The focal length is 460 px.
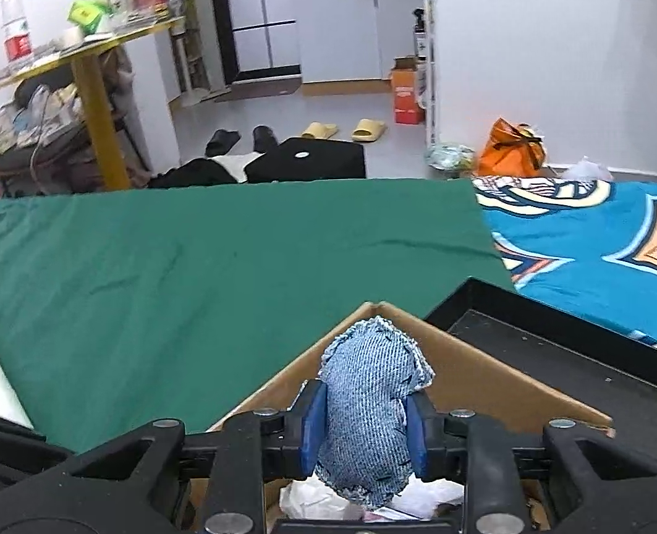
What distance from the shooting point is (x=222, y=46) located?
299.6 centimetres

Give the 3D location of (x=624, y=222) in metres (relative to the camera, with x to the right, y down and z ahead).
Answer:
(0.353, -0.057, 0.470)

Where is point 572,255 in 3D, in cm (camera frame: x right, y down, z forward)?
(25.6, -1.4, 44.0)

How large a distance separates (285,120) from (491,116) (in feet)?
4.119

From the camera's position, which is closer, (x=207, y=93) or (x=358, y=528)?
(x=358, y=528)

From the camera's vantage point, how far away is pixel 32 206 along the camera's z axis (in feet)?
2.481

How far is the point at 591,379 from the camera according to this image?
30.1cm

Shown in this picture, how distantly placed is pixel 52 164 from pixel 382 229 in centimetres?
125.8

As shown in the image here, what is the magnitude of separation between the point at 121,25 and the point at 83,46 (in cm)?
10.5

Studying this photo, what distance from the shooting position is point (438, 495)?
21.4cm

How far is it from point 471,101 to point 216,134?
1.167 m

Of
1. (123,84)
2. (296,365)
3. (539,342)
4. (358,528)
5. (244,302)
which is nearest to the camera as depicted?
(358,528)

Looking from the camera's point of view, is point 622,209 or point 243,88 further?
point 243,88

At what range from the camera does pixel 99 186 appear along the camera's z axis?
4.519 ft

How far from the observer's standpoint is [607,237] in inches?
17.82

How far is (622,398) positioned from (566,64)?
1322 mm

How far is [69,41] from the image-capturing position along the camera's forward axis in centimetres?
86.7

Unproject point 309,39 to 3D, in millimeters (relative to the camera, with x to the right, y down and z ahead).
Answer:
(-129, -1340, 2494)

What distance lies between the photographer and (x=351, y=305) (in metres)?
0.427

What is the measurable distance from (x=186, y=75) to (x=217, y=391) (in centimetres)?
311.5

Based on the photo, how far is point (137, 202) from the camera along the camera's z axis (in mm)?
677

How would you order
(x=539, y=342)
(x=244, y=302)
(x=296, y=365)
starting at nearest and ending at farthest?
(x=296, y=365) < (x=539, y=342) < (x=244, y=302)

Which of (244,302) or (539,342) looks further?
(244,302)
